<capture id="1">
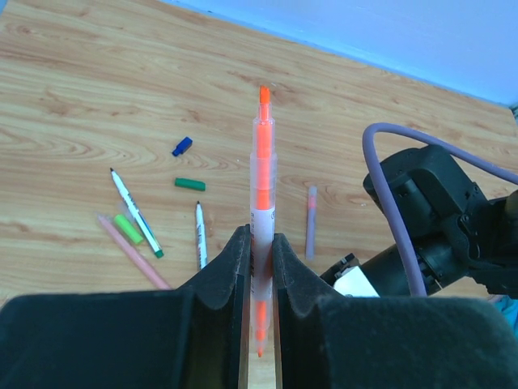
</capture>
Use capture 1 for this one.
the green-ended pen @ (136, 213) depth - 39 cm
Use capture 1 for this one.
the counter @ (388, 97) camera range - 68 cm
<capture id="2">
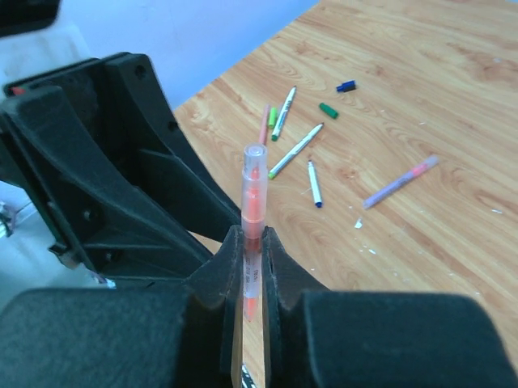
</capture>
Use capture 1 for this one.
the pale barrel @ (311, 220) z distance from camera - 47 cm
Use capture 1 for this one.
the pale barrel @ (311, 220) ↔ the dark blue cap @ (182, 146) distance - 22 cm
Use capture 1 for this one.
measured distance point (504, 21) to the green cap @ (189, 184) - 72 cm
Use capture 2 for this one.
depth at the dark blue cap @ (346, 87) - 55 cm
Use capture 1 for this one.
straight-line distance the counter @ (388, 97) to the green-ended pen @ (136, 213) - 57 cm
